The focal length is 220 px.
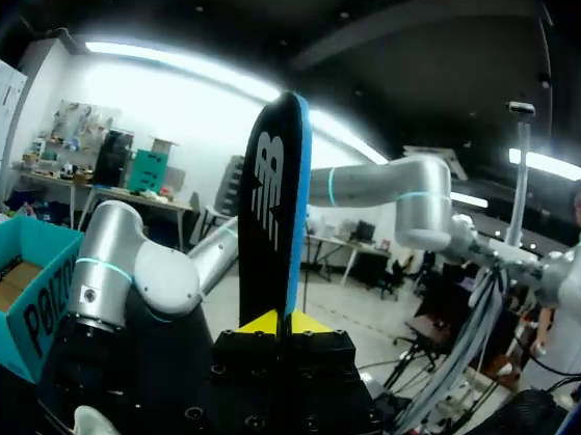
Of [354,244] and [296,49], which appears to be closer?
[296,49]

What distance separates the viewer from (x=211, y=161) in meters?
2.815

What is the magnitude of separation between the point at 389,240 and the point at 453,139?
8.767ft

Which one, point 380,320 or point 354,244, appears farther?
point 354,244

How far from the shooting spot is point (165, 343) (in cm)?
38.6

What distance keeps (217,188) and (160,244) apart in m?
1.106

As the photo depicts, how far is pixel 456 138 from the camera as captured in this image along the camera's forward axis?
8.961 feet

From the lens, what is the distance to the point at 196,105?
254.0cm

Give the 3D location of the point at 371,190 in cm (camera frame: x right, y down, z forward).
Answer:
(17.5, -5.9, 45.0)

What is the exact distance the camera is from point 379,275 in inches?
163.59

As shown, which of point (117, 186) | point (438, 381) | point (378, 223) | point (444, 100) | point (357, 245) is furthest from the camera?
point (378, 223)

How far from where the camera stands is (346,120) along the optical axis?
3.265 m

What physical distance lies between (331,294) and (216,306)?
6.141 ft

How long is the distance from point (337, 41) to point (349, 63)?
2.990 ft

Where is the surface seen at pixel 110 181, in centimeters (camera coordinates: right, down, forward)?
(-199.1, -43.1, 181.3)

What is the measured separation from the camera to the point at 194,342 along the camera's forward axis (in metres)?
0.438

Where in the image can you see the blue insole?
(275,211)

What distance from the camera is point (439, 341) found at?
2.580ft
